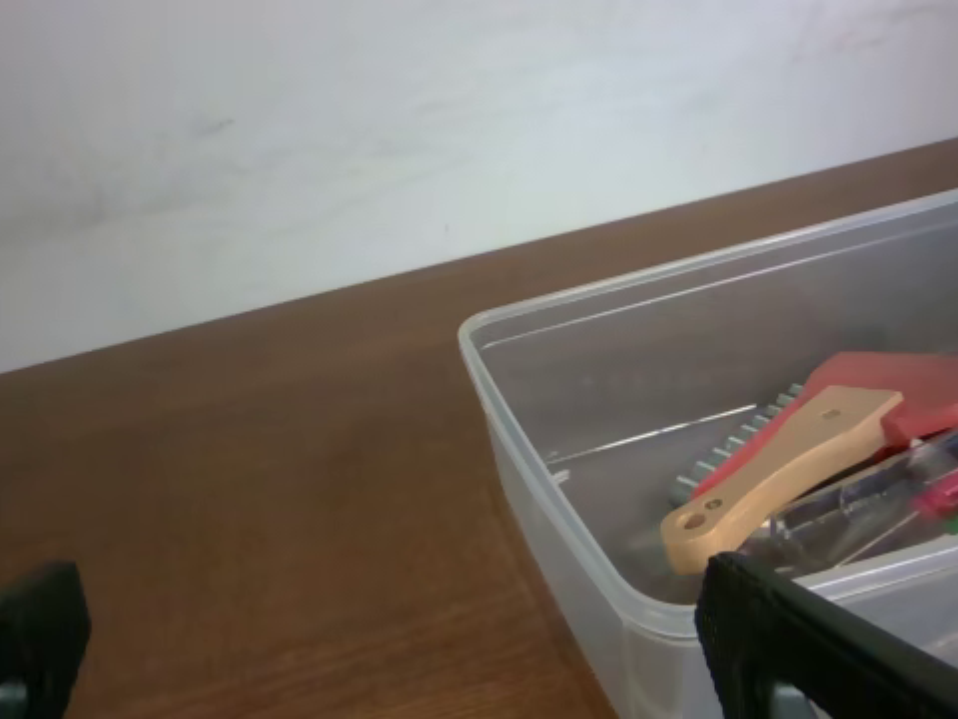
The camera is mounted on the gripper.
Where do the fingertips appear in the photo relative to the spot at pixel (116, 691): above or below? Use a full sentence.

In the photo, the fingertips are above the spot at pixel (116, 691).

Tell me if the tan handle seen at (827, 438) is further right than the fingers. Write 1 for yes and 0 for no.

1

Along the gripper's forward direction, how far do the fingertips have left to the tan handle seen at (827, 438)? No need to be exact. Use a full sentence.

The tan handle seen at (827, 438) lies ahead of the gripper tips, along the gripper axis, by 7 in.

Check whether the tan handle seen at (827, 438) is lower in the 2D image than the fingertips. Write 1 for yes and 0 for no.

0.

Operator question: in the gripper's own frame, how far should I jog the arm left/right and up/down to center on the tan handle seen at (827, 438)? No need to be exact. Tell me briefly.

Shift 8 in to the right and 3 in down.

